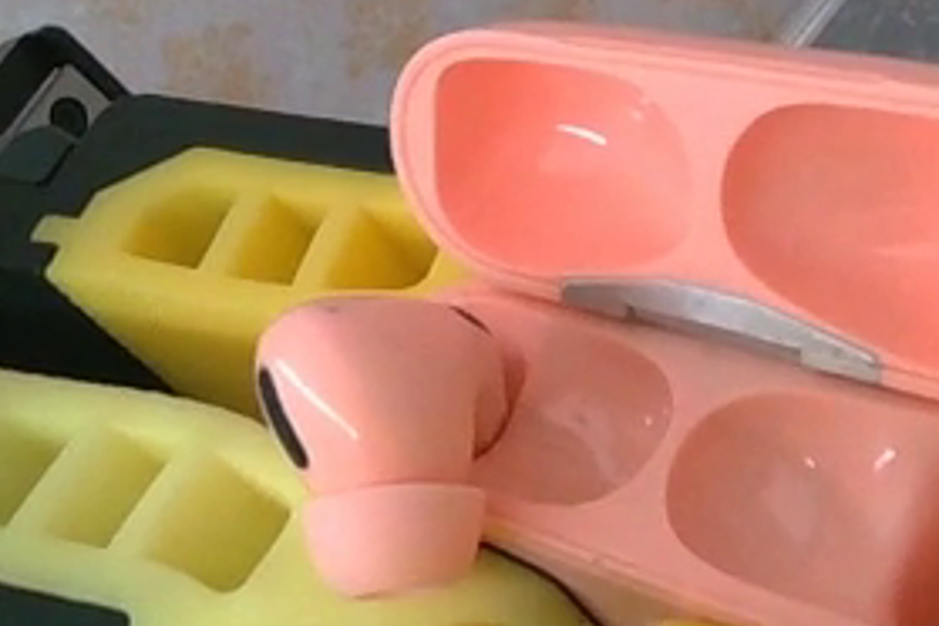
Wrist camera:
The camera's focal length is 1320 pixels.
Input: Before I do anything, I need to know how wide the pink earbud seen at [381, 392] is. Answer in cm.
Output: It's about 1.6 cm across.
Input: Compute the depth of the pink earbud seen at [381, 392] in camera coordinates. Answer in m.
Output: Depth: 0.093 m.
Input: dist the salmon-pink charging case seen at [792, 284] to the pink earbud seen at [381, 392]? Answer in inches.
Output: ~1.2 in
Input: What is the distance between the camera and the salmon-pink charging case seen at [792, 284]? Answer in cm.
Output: I'd estimate 9.4 cm.
